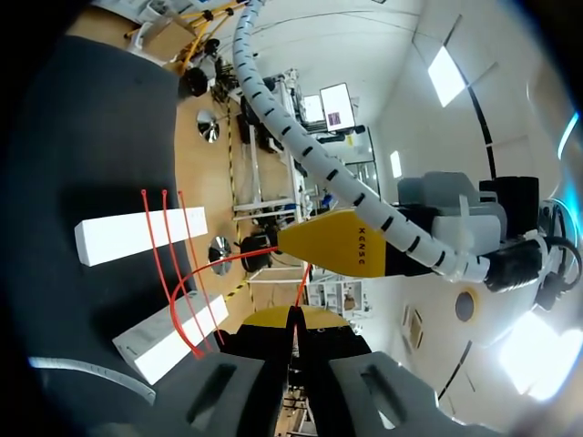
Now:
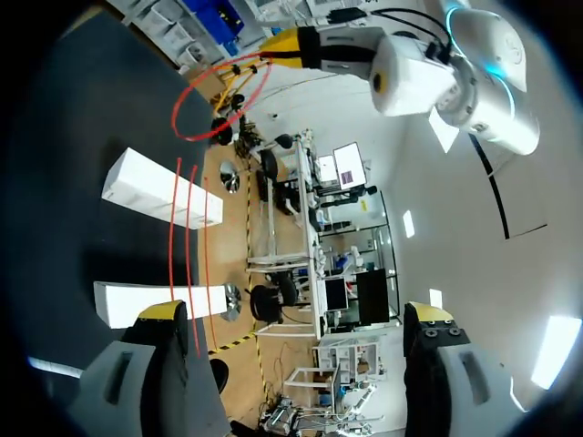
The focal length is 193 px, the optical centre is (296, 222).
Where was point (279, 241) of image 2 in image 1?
[263, 181]
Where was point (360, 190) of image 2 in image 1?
[347, 130]
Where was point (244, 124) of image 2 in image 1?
[221, 67]
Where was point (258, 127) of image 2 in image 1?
[236, 67]
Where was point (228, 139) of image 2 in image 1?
[203, 90]
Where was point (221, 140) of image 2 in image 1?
[195, 92]
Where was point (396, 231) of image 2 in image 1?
[382, 169]
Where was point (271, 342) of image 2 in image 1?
[263, 287]
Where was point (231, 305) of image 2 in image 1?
[223, 259]
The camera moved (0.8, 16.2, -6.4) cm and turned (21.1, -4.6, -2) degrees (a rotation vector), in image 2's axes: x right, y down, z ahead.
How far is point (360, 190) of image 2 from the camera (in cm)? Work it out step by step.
Same point in image 1: (347, 130)
Lens distortion: too large to triangulate
Depth ≈ 319.2 cm
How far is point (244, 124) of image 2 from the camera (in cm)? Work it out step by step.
Same point in image 1: (221, 67)
Lens distortion: too large to triangulate
Depth ≈ 236.1 cm
